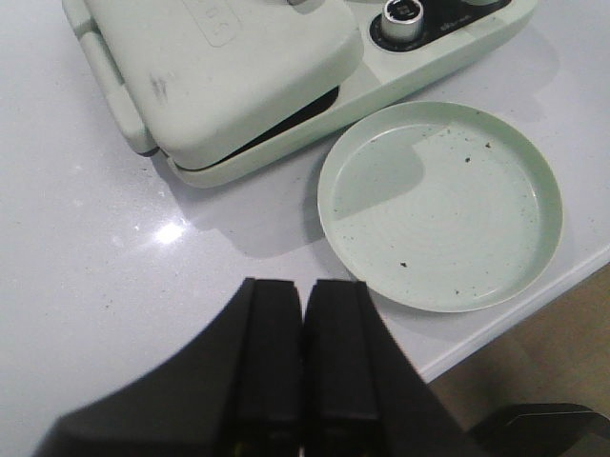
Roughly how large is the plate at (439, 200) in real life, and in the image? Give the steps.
Physical size ≈ 18.2 cm
Edges: (318, 207), (561, 207)
Apparent size = 561 - 318 = 243 px
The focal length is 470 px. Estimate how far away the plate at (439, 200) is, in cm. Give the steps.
Distance from the camera = focal length · physical size / apparent size = 470 · 18.2 / 243 = 35.2 cm
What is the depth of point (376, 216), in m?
0.375
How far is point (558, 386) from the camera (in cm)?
101.9
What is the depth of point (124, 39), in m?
0.351
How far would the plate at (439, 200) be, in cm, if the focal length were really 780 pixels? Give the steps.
Distance from the camera = focal length · physical size / apparent size = 780 · 18.2 / 243 = 58.4 cm
